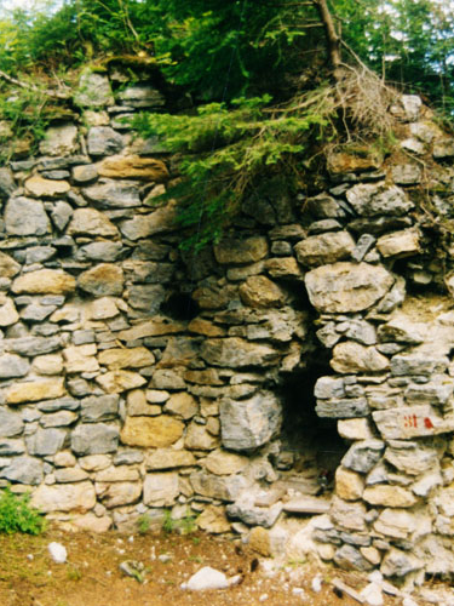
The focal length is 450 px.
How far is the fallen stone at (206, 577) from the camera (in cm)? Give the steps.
Endpoints: (182, 585), (228, 579)
Physical span: about 39.0 cm
Span in the image = sqrt((228 - 182)^2 + (585 - 579)^2) = 46 px
Depth = focal length * physical span / span in the image = 450 * 39.0 / 46 = 381.5 cm
